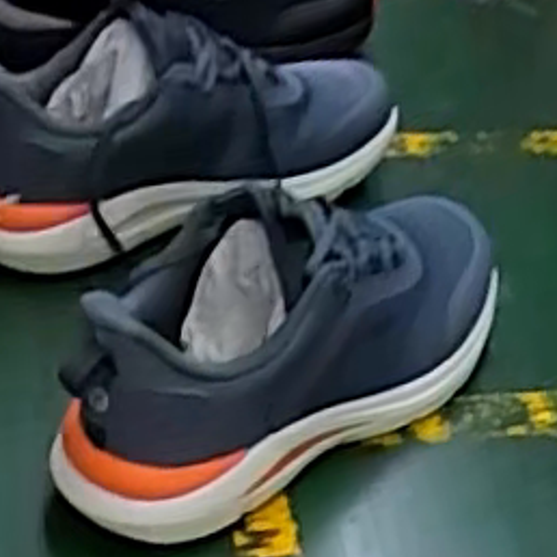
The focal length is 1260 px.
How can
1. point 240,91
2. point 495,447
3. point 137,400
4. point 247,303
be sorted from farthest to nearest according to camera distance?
point 240,91, point 495,447, point 247,303, point 137,400

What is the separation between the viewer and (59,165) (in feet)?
2.544

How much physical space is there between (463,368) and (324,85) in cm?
23.3

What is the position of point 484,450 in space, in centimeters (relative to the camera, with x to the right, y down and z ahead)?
(11.8, 9.8, 71.1)

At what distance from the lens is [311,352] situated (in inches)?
24.86

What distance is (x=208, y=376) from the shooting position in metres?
0.589

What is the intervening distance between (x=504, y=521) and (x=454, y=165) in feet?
1.125

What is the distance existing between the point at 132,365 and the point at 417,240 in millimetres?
211

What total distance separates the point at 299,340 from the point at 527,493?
6.71 inches

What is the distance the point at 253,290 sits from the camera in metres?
0.644

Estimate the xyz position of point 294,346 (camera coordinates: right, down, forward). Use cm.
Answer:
(0.8, 3.4, 62.0)

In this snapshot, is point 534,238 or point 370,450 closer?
point 370,450

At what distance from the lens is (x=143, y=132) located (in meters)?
0.787

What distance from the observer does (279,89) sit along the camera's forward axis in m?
0.838

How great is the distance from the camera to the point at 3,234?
770 millimetres

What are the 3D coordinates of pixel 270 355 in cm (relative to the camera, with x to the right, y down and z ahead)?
(-0.4, 3.7, 60.7)

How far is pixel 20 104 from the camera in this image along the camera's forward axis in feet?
2.548

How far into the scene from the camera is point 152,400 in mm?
590

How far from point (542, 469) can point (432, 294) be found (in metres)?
0.117

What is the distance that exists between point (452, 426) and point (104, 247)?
0.811ft

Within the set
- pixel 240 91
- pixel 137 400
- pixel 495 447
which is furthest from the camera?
pixel 240 91

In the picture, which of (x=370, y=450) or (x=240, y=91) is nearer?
(x=370, y=450)

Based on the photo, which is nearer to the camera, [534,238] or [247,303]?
[247,303]
